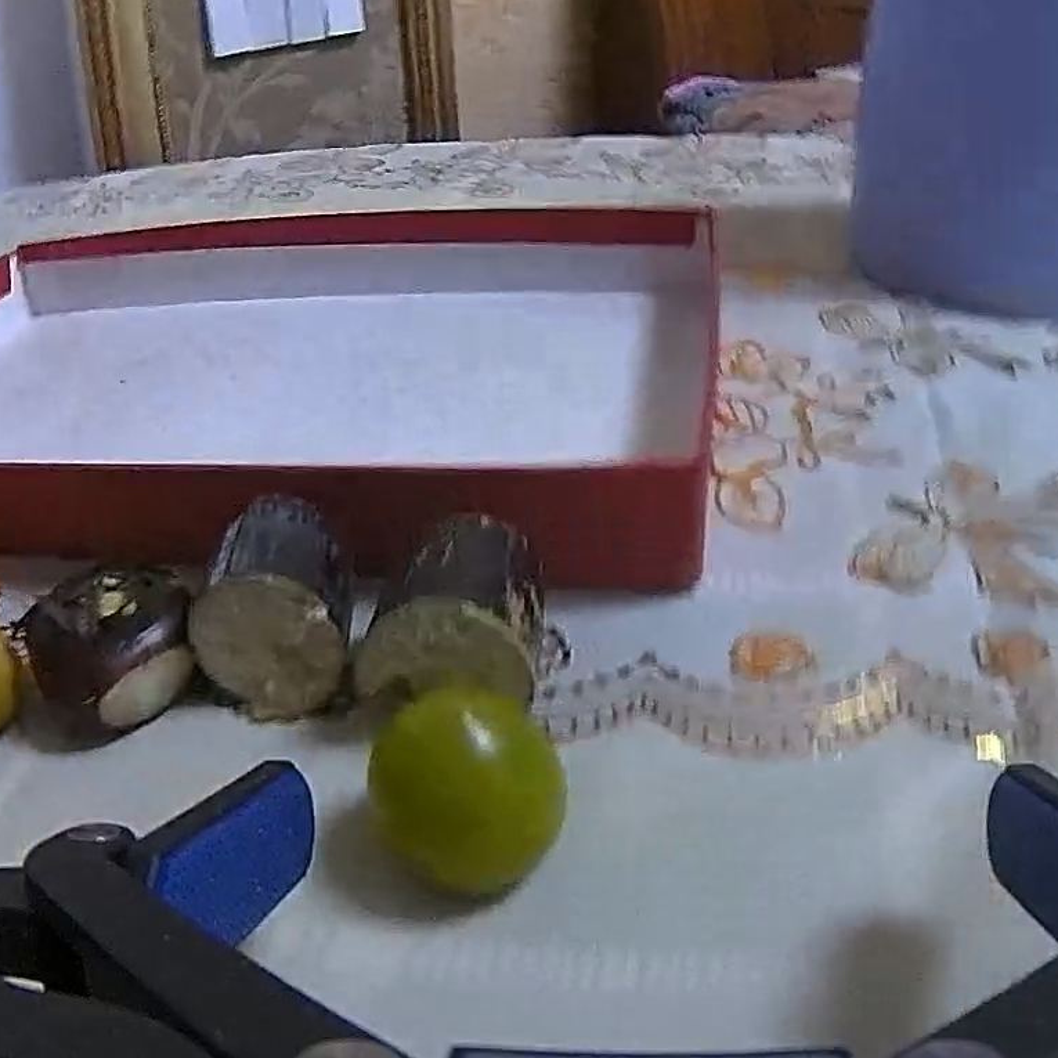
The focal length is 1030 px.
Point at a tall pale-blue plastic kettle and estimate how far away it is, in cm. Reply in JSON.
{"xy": [1036, 145], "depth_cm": 35.2}
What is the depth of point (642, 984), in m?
0.150
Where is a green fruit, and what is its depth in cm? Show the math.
Location: (468, 782)
Edges: (394, 719), (541, 857)
Apparent span = sqrt((541 - 394)^2 + (857 - 719)^2) = 202 px
Actual span ≈ 3.3 cm
Depth = focal length * actual span / apparent span = 1030 * 3.3 / 202 = 16.8 cm
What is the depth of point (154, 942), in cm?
6.8
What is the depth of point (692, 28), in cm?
114.6
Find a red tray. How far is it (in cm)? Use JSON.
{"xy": [98, 394], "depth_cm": 33.0}
